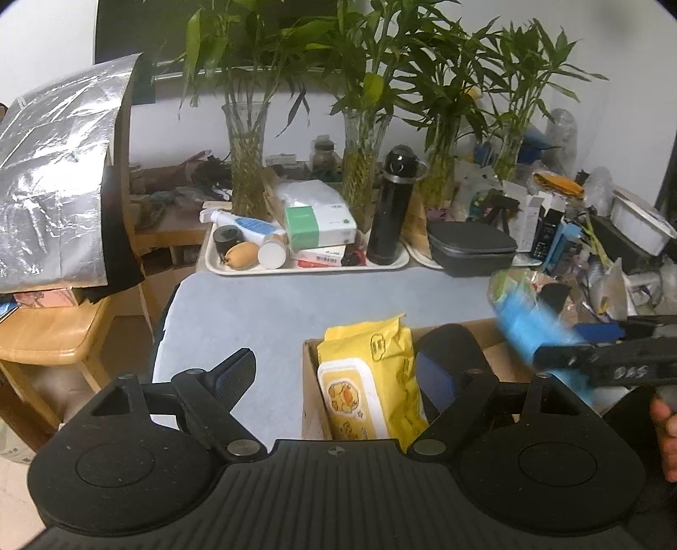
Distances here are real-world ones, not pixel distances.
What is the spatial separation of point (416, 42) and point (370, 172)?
32.8 cm

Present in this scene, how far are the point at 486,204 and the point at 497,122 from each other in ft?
0.736

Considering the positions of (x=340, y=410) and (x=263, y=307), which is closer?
(x=340, y=410)

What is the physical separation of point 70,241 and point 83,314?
144 mm

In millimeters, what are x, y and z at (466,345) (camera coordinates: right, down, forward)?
(104, 50, 230)

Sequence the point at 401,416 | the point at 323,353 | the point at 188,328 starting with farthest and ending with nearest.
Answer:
1. the point at 188,328
2. the point at 323,353
3. the point at 401,416

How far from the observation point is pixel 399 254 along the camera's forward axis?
0.681m

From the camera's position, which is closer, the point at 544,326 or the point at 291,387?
the point at 544,326

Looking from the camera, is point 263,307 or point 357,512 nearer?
point 357,512

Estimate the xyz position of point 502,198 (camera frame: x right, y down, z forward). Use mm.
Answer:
(431, -219, 710)

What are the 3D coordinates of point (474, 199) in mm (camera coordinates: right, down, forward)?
(373, -224, 765)

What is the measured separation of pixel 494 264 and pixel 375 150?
0.363m

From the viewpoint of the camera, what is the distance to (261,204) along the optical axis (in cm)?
68.1

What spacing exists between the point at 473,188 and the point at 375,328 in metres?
0.718

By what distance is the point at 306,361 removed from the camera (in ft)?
0.825

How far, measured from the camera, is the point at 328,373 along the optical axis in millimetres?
223

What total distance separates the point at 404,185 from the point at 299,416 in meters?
0.430

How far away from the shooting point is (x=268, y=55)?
48.3 cm

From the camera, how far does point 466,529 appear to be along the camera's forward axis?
0.036 meters

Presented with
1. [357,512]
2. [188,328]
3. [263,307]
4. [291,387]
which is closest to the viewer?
[357,512]

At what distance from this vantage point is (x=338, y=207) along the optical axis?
25.17 inches

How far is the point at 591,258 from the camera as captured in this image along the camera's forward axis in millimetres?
609

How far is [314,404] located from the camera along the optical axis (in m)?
0.226
